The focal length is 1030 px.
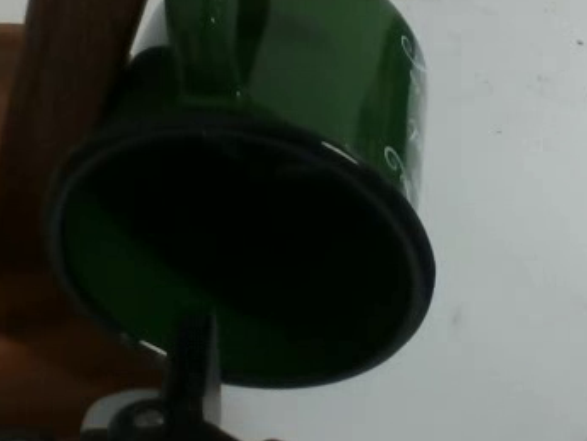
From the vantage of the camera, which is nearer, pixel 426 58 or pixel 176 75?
pixel 176 75

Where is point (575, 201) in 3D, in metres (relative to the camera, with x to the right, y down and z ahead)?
(0.111, -0.007, 0.410)

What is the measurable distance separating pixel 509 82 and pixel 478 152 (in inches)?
1.69

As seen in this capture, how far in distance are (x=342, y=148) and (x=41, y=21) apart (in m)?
0.074

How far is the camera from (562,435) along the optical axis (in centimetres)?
35.6

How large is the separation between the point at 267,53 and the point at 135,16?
3.2 cm

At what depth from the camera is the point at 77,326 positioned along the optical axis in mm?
298

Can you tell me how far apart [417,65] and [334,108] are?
0.047m

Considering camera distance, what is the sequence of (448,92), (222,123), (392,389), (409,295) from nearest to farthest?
1. (222,123)
2. (409,295)
3. (392,389)
4. (448,92)

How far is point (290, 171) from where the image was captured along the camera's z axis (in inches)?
11.24

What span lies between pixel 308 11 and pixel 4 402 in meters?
0.138

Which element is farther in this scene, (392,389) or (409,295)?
(392,389)

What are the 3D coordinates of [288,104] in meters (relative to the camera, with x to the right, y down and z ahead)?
(-0.001, -0.023, 0.205)

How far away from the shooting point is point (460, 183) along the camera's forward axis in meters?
0.393

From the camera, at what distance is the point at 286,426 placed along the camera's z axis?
31.9cm

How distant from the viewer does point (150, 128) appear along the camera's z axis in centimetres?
20.5

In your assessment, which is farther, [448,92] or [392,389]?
[448,92]

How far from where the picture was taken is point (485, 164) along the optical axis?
1.319 ft

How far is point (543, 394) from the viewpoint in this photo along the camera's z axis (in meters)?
0.361

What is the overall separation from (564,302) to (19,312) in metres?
0.199

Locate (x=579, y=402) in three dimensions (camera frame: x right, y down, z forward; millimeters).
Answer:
(100, 64, 365)

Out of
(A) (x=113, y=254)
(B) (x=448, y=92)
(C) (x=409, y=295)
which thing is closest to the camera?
(C) (x=409, y=295)

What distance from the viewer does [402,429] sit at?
333mm
